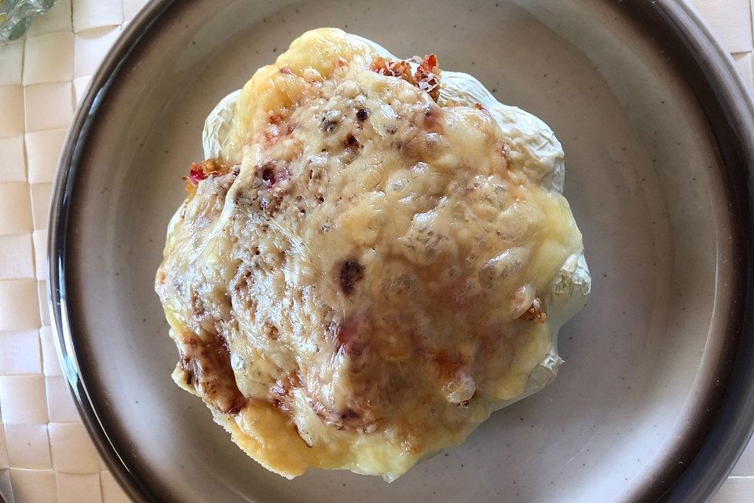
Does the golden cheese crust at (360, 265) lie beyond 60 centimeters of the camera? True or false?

false

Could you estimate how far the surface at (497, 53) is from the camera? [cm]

36.6 centimeters

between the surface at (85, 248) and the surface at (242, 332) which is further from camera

the surface at (85, 248)

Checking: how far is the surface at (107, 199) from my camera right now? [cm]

38.7 centimeters

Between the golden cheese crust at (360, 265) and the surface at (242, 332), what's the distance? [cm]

5.6 centimeters

